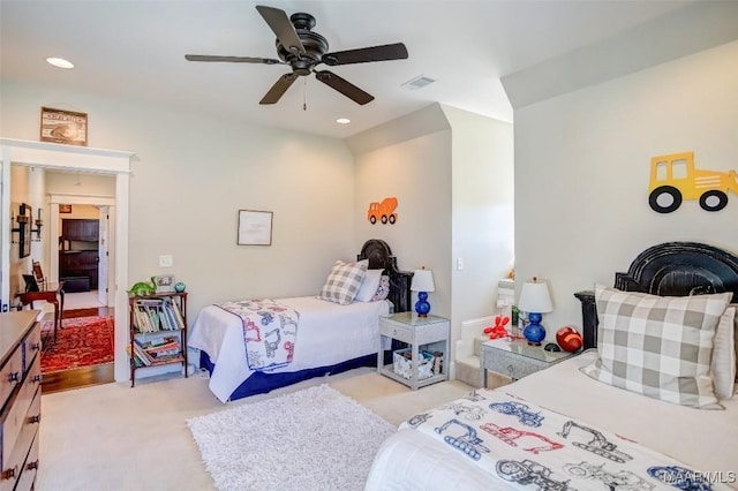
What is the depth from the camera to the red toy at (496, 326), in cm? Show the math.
Opposite edges: (483, 332), (509, 332)
True size across the view: about 27.9 cm
Size in pixels = 509 - 483 = 26 px
Focal length: about 390 px
Distance from the camera = focal length * true size / size in pixels = 390 * 27.9 / 26 = 418.5 cm
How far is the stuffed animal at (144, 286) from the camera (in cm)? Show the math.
Opposite edges: (128, 292), (156, 285)
True size across the view: about 27.6 cm
Size in pixels = sqrt((156 - 128)^2 + (292 - 285)^2) = 29 px
Distance from the camera = focal length * true size / size in pixels = 390 * 27.6 / 29 = 371.2 cm
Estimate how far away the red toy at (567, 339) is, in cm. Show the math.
Opposite edges: (555, 339), (582, 339)
True size across the view: about 19.2 cm
Size in pixels = 582 - 555 = 27 px
Distance from the camera = focal length * true size / size in pixels = 390 * 19.2 / 27 = 277.3 cm
